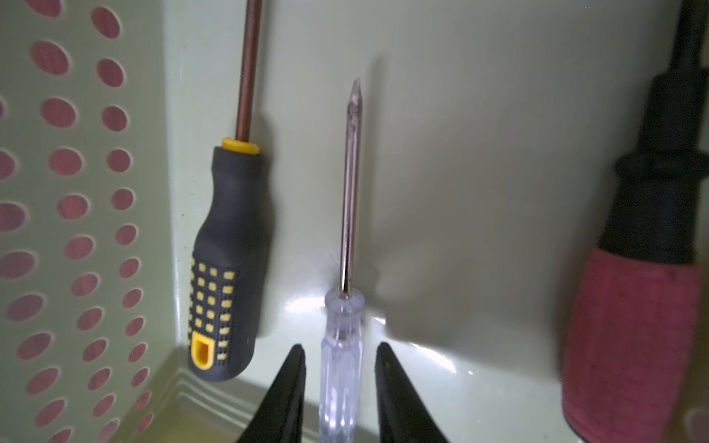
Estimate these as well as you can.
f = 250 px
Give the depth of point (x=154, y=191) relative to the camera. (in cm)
11.1
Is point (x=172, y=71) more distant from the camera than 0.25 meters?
no
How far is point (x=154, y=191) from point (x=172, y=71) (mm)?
48
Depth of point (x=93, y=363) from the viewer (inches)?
4.1
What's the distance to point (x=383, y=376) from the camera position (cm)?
8.0
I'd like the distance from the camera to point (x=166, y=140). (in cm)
11.0
